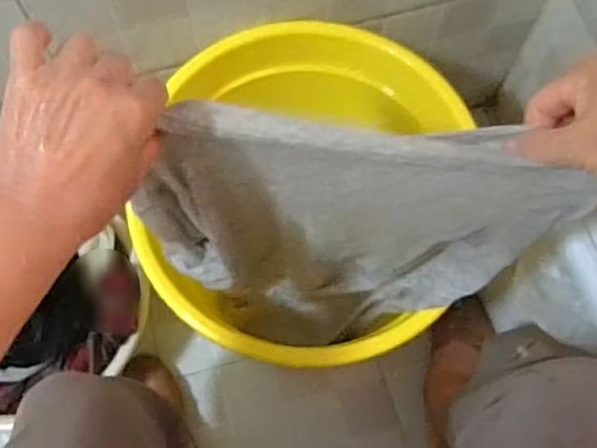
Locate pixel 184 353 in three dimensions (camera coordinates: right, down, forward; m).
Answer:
(-0.167, 0.189, 0.903)

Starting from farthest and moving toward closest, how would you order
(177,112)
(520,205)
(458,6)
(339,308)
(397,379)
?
(397,379) → (458,6) → (339,308) → (520,205) → (177,112)

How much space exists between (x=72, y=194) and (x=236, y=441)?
0.61 m

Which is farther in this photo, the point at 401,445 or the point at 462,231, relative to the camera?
the point at 401,445

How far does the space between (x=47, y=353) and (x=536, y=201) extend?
1.825 ft

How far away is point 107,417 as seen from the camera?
42.7 centimetres

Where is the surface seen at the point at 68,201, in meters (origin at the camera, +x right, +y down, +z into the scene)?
(-0.119, -0.011, 0.318)

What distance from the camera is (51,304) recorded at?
28.22 inches

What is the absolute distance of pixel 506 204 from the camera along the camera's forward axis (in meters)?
0.42

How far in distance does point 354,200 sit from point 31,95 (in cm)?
22.7

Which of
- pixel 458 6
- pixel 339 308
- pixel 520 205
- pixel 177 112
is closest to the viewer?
pixel 177 112

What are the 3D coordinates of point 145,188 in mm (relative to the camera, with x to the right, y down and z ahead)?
(-112, -26, 454)

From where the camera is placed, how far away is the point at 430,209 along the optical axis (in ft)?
1.48

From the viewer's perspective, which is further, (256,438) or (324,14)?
(256,438)

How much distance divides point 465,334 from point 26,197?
2.222 ft

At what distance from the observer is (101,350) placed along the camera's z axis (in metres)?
0.75

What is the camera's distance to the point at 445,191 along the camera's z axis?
42.5 centimetres

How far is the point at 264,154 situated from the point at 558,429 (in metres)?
0.28

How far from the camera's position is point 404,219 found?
1.536 ft

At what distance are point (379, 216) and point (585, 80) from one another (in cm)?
17.6

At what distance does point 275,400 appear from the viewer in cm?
86.2

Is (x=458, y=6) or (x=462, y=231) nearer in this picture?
(x=462, y=231)

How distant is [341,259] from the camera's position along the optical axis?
55.2 cm
